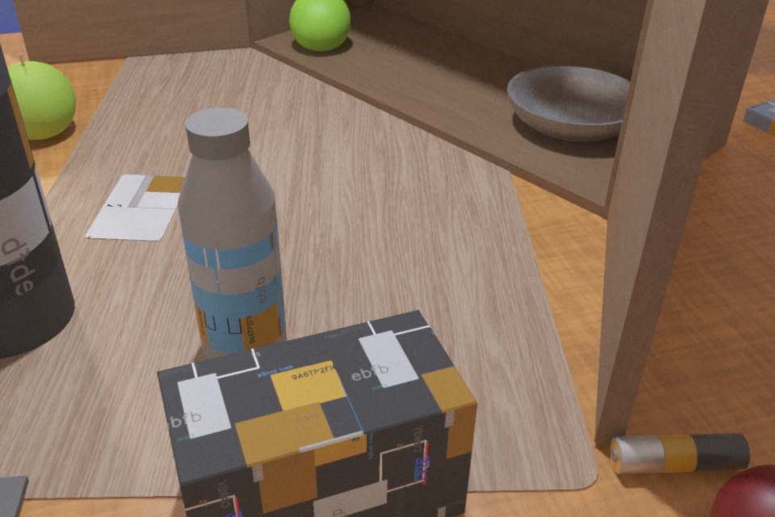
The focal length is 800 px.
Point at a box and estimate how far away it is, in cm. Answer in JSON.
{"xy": [324, 426], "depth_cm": 32.4}
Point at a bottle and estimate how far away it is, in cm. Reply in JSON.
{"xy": [230, 237], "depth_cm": 40.0}
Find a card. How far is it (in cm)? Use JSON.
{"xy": [138, 208], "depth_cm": 58.9}
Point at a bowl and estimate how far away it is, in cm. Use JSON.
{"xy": [570, 101], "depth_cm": 71.4}
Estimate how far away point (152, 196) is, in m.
0.603
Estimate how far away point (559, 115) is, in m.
0.695
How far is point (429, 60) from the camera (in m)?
0.797
